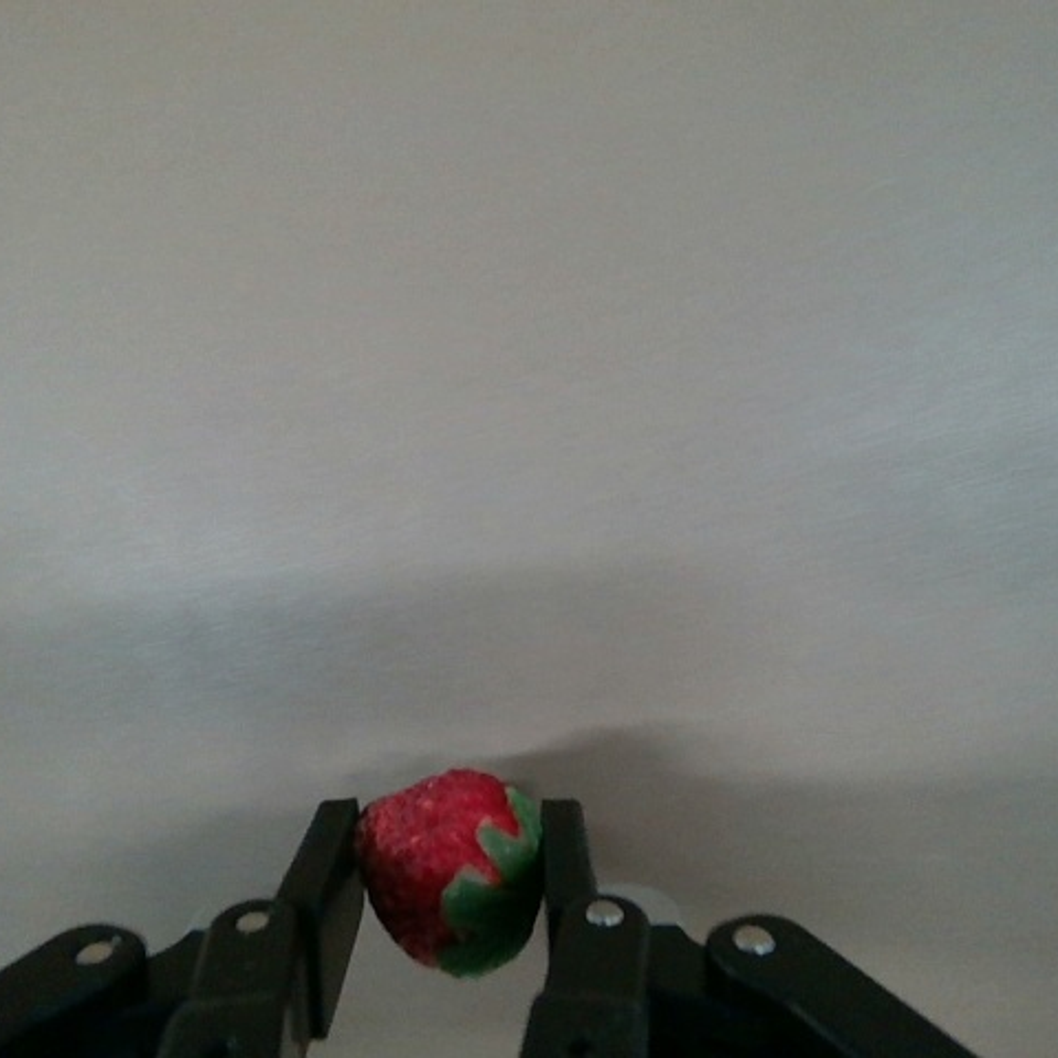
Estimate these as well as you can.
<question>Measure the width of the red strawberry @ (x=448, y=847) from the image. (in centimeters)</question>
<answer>2.8 cm.</answer>
